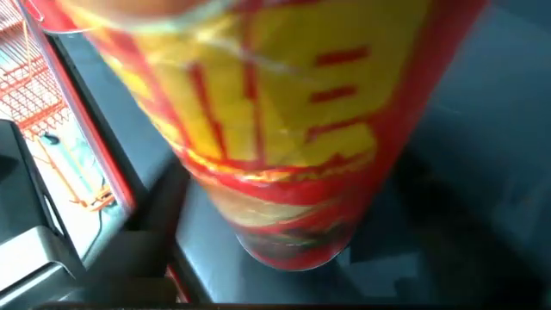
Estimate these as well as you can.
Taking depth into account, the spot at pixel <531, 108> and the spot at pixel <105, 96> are 29.4cm apart.
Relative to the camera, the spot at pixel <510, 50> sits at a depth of 19.5cm.
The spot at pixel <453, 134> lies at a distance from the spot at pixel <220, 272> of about 16.2cm.
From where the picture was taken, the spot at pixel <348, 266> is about 14.8cm away.
